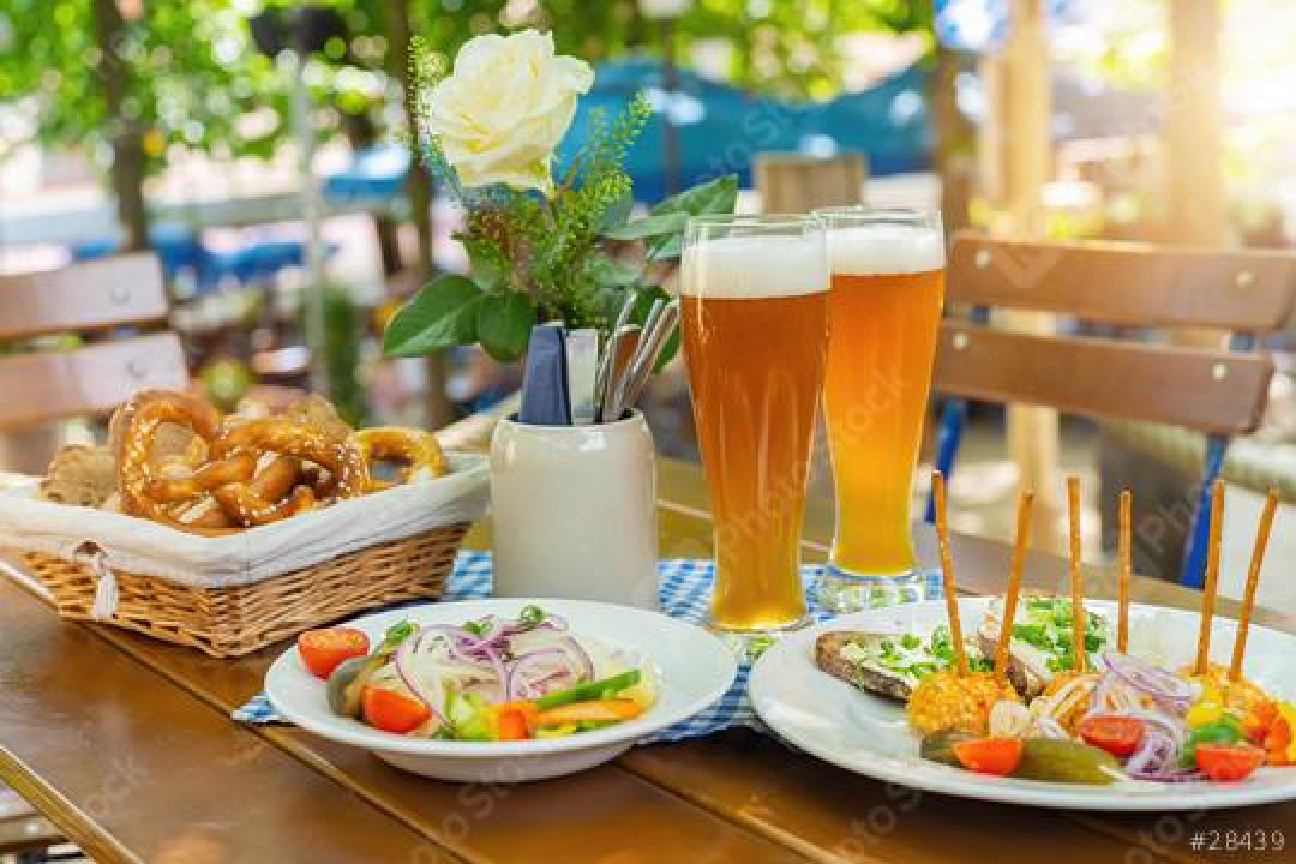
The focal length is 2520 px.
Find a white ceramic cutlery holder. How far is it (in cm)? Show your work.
Pixel: (574, 512)
Opposite edges: (548, 428), (606, 601)
Size in pixels = √((606 − 548)² + (601 − 428)²) = 182 px
Physical size ≈ 10.3 cm
Distance = focal length × physical size / size in pixels = 2520 × 10.3 / 182 = 142.6 cm
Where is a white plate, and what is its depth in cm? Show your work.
Pixel: (526, 759)
Opposite edges: (286, 716), (733, 668)
Size in pixels = √((733 − 286)² + (716 − 668)²) = 450 px
Physical size ≈ 22.3 cm
Distance = focal length × physical size / size in pixels = 2520 × 22.3 / 450 = 124.9 cm
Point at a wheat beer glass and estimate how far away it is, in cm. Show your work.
Pixel: (754, 399)
Opposite edges: (754, 217), (759, 630)
Size in pixels = √((759 − 754)² + (630 − 217)²) = 413 px
Physical size ≈ 22.5 cm
Distance = focal length × physical size / size in pixels = 2520 × 22.5 / 413 = 137.3 cm
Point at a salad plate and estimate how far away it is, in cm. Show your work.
Pixel: (541, 680)
Opposite edges: (272, 699), (733, 670)
Size in pixels = √((733 − 272)² + (699 − 670)²) = 462 px
Physical size ≈ 22.9 cm
Distance = focal length × physical size / size in pixels = 2520 × 22.9 / 462 = 124.9 cm
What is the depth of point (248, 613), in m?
1.417
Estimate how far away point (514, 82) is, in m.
1.365
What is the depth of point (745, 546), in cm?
139.8
